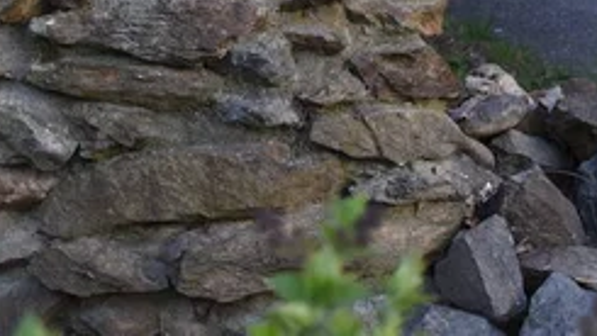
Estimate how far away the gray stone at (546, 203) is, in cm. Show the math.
Endpoints: (500, 211), (577, 211)
Real size ≈ 14.4 cm
Size in the image = 577 - 500 = 77 px
Focal length ≈ 4390 px
Depth = focal length · real size / size in the image = 4390 · 14.4 / 77 = 821.0 cm
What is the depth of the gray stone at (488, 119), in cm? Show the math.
Endpoints: (460, 128), (530, 98)
Real size ≈ 15.4 cm
Size in the image = √((530 - 460)² + (128 - 98)²) = 76 px
Depth = focal length · real size / size in the image = 4390 · 15.4 / 76 = 889.6 cm
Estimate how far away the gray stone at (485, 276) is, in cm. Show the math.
Endpoints: (497, 214), (497, 324)
Real size ≈ 19.4 cm
Size in the image = 324 - 214 = 110 px
Depth = focal length · real size / size in the image = 4390 · 19.4 / 110 = 774.2 cm
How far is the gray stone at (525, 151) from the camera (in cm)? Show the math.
Endpoints: (491, 140), (571, 162)
Real size ≈ 17.2 cm
Size in the image = √((571 - 491)² + (162 - 140)²) = 83 px
Depth = focal length · real size / size in the image = 4390 · 17.2 / 83 = 909.7 cm
